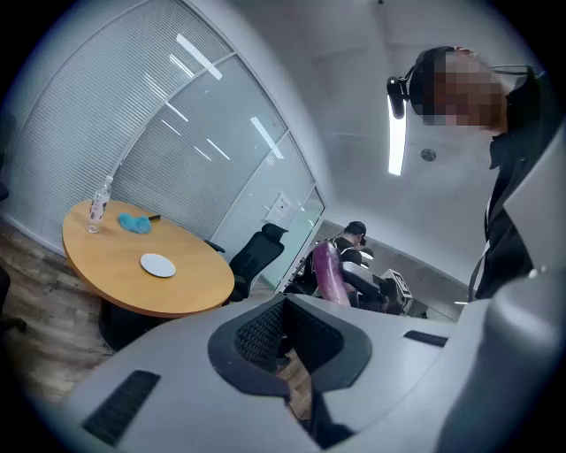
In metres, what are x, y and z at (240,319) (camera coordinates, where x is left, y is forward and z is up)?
(0.025, 0.067, -0.055)

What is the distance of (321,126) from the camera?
1957 millimetres

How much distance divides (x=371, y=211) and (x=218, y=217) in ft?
10.141

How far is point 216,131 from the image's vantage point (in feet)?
3.352

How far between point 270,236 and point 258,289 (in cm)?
174.7

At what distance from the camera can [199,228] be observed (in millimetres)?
1255

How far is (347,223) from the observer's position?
287.7 cm

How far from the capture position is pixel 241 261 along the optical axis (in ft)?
4.377

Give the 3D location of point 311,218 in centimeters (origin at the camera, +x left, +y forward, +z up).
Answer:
(-63.1, 292.0, 18.5)

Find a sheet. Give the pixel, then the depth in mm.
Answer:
[281,210], 2062 mm

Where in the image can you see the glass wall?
[176,134]

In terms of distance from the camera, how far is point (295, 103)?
147.1 cm

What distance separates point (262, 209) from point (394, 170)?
207.7 cm

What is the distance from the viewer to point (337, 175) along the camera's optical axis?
285.7 centimetres

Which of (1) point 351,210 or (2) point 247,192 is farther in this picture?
(1) point 351,210

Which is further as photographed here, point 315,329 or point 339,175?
point 339,175

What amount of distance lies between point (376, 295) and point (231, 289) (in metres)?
0.698

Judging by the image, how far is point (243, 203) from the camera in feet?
5.069

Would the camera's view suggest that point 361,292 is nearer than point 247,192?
Yes
